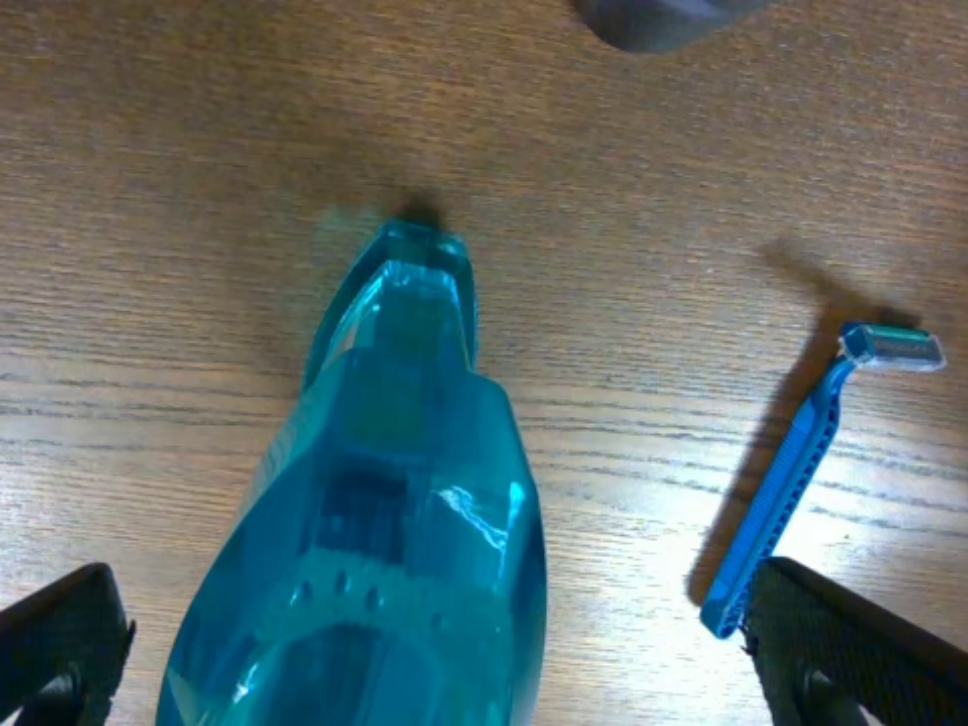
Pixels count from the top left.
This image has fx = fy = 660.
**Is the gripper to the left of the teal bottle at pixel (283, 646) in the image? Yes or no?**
No

